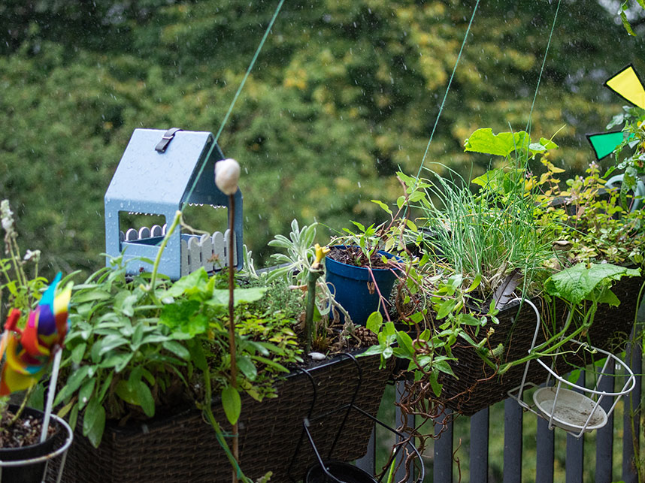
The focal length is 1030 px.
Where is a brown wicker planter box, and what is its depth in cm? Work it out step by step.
Location: (519, 346)
Endpoints: (442, 391), (637, 298)
Apparent size = √((637 - 442)² + (391 - 298)²) = 216 px
Physical size ≈ 40.5 cm
Distance = focal length × physical size / apparent size = 1030 × 40.5 / 216 = 193.1 cm
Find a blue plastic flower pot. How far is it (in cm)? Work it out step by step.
Location: (358, 287)
Endpoints: (326, 276), (388, 297)
Apparent size = √((388 - 326)² + (297 - 276)²) = 65 px
Physical size ≈ 11.0 cm
Distance = focal length × physical size / apparent size = 1030 × 11.0 / 65 = 174.3 cm
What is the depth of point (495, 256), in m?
1.931
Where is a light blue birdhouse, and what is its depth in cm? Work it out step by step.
Location: (166, 193)
Endpoints: (158, 130), (178, 277)
Apparent size = √((178 - 158)² + (277 - 130)²) = 148 px
Physical size ≈ 23.4 cm
Distance = focal length × physical size / apparent size = 1030 × 23.4 / 148 = 162.9 cm
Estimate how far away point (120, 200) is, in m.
1.632
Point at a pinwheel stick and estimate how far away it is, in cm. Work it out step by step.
Location: (51, 390)
Endpoints: (42, 442), (59, 345)
Apparent size = √((59 - 42)² + (442 - 345)²) = 98 px
Physical size ≈ 12.2 cm
Distance = focal length × physical size / apparent size = 1030 × 12.2 / 98 = 128.2 cm
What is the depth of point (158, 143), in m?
1.633
